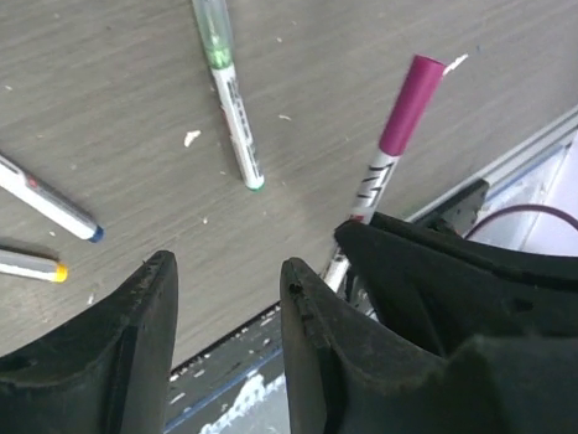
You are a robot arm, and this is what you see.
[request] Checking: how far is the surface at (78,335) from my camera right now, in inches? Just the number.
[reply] 3.2
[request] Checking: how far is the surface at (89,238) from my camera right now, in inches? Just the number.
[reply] 9.9
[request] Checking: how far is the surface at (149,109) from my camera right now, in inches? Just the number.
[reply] 9.6
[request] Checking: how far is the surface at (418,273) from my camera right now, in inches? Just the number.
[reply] 9.0
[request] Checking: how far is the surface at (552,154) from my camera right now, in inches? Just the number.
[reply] 27.4
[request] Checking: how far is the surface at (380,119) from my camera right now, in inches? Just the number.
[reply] 15.1
